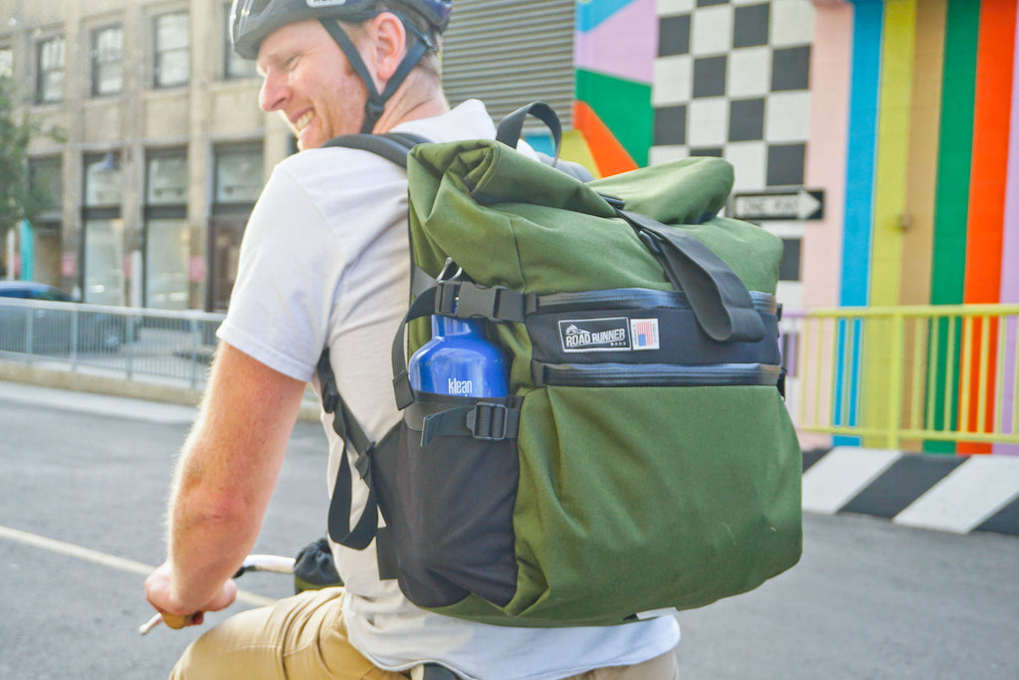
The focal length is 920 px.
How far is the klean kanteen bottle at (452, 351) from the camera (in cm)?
98.4
